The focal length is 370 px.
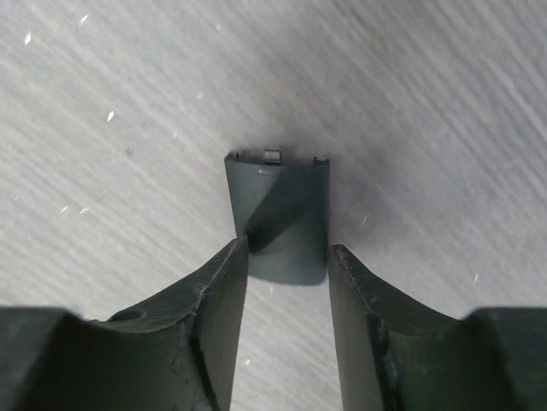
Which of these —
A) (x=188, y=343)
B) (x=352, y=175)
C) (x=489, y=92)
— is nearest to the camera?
(x=188, y=343)

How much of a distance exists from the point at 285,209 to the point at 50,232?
0.115 meters

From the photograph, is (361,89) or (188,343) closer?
(188,343)

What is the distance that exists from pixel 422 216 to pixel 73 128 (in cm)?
13.9

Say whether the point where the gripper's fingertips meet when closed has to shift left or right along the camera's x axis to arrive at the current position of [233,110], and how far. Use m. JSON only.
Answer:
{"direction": "left", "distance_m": 0.019}

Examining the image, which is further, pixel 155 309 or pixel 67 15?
pixel 67 15

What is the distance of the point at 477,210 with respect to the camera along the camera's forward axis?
0.135m

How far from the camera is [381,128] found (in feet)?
0.412

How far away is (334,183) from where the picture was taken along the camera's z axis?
0.140 metres

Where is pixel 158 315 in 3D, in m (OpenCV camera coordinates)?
(-0.022, 0.022, 0.073)

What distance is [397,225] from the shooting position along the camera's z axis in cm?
14.5

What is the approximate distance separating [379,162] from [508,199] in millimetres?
50

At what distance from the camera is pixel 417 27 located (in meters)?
0.108

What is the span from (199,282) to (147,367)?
0.045 m

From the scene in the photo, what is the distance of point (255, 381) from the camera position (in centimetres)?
21.5

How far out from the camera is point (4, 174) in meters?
0.163

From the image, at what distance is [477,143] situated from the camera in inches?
4.82

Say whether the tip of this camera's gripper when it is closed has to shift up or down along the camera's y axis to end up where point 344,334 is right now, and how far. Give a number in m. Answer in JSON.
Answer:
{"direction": "down", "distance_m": 0.017}

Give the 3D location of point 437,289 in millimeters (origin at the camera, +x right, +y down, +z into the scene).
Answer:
(72, 37, 158)

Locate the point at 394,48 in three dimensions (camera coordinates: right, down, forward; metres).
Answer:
(0.037, -0.048, 0.112)

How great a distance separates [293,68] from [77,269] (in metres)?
0.145

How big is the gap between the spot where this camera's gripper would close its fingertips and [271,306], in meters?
0.045

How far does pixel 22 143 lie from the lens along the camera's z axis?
0.504 feet

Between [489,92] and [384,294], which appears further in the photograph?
[489,92]

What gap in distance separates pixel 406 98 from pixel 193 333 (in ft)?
0.317

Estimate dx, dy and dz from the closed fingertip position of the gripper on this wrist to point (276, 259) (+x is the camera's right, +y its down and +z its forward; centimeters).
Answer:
(-0.4, 0.5, 0.5)

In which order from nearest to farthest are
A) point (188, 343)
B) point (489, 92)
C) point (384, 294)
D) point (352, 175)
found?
point (188, 343)
point (384, 294)
point (489, 92)
point (352, 175)
